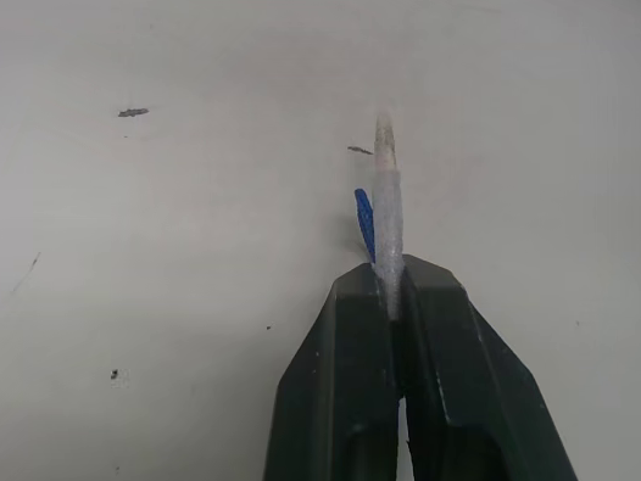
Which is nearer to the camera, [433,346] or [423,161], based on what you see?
[433,346]

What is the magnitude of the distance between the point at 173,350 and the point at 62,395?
22 mm

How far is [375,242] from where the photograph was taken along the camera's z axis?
0.10 metres

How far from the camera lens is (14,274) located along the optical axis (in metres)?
0.10

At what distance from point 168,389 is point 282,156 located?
0.192 ft

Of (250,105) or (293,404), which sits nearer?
(293,404)

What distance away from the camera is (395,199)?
0.322 feet

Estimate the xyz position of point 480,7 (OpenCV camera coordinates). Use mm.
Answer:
(50, -73, 146)

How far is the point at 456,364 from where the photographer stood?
0.06 meters

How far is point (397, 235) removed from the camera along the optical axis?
0.09m

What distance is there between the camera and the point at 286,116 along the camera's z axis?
12.4cm

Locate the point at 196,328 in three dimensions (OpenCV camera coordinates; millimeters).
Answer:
(-25, 18, 99)

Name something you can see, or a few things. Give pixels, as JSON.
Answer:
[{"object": "lace", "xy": [384, 202]}]

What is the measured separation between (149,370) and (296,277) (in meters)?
0.03

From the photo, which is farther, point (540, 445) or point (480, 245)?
point (480, 245)

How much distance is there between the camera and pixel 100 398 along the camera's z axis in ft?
0.31

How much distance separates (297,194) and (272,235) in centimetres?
1.2

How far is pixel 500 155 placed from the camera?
12.1 centimetres
